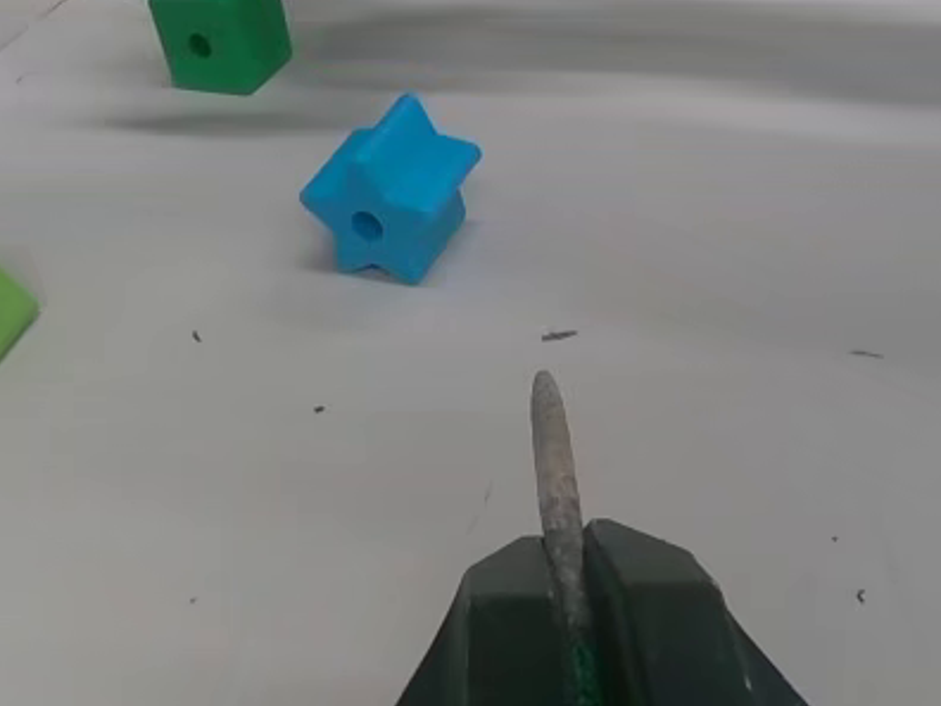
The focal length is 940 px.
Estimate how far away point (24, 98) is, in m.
0.29
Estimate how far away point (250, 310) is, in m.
0.21
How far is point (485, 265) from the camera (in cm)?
21.2
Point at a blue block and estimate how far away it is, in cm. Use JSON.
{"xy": [386, 188], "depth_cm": 19.4}
